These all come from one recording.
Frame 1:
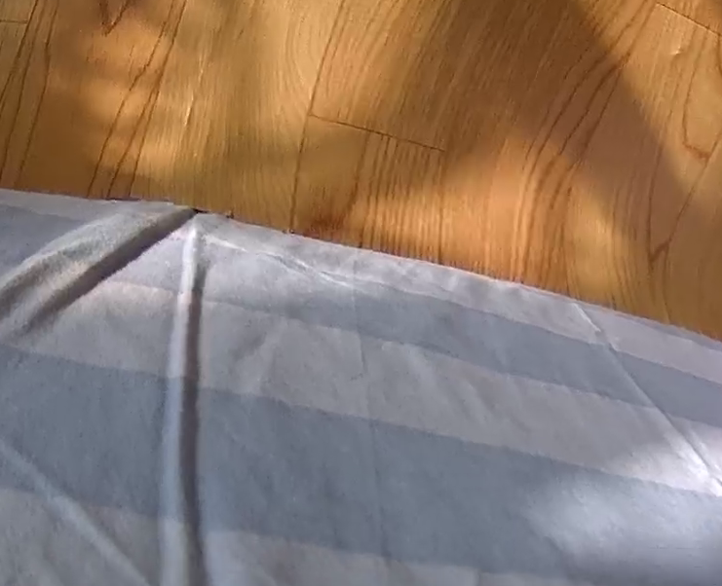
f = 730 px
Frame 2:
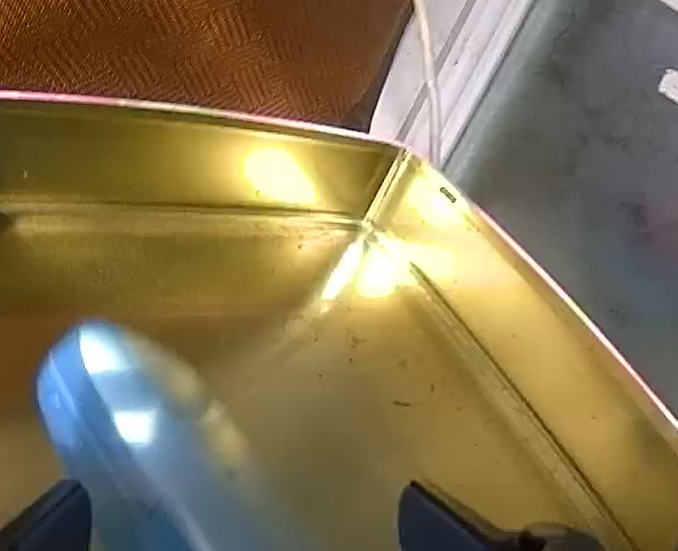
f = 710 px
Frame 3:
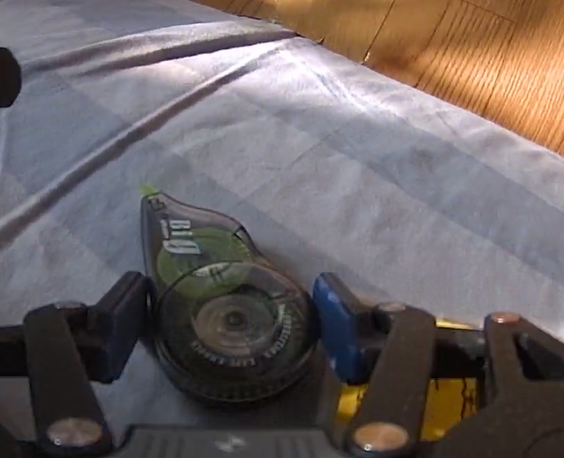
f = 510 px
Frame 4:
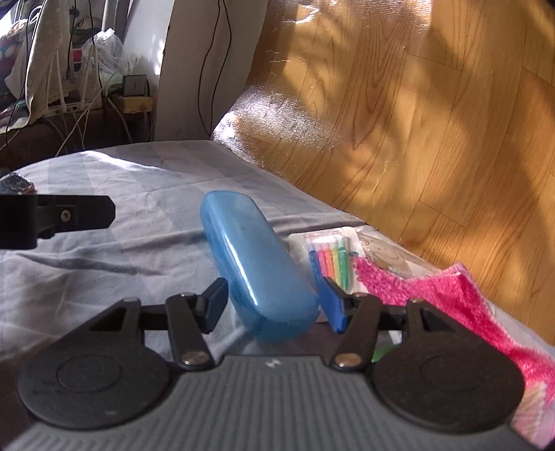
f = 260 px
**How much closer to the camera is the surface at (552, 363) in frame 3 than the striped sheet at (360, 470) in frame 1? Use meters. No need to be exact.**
0.14

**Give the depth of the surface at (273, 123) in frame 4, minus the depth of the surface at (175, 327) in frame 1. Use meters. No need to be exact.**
0.21

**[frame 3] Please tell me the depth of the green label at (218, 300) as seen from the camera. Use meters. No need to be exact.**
0.13

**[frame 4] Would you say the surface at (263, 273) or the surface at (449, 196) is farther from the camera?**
surface at (449, 196)

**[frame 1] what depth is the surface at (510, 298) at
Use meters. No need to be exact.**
0.40

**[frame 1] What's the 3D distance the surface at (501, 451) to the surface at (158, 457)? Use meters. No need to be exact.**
0.12

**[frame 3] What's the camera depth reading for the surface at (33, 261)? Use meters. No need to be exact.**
0.17

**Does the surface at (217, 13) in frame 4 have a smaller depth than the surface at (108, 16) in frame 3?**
nope

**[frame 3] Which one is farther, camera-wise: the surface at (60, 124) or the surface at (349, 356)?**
surface at (60, 124)

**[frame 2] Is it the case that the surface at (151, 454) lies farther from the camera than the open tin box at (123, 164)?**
nope

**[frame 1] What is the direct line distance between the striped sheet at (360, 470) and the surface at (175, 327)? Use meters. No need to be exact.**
0.09

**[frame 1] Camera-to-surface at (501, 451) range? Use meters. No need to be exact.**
0.25

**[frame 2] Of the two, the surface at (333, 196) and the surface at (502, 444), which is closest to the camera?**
surface at (502, 444)

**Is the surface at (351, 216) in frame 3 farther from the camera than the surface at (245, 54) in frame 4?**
nope

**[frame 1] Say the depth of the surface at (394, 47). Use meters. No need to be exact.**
0.42

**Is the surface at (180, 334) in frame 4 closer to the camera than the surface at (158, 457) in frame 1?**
yep

